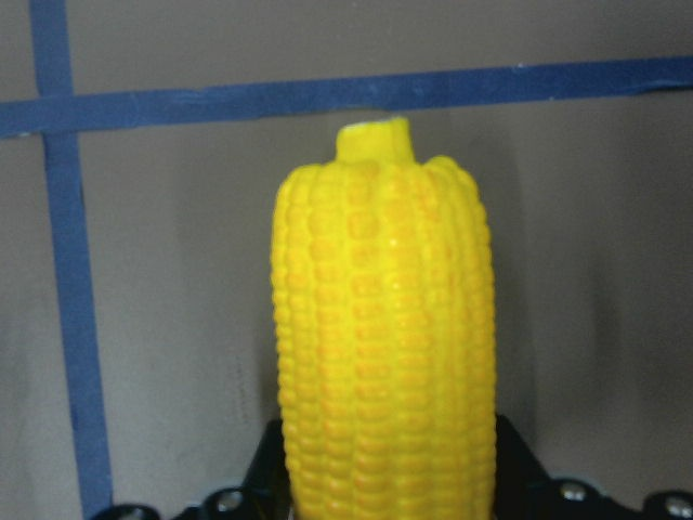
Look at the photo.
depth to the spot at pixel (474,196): 10.8cm.
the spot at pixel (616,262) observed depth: 14.6cm.
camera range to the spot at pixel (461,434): 10.3cm.
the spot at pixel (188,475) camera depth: 15.0cm.
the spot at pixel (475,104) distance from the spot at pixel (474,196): 4.5cm.
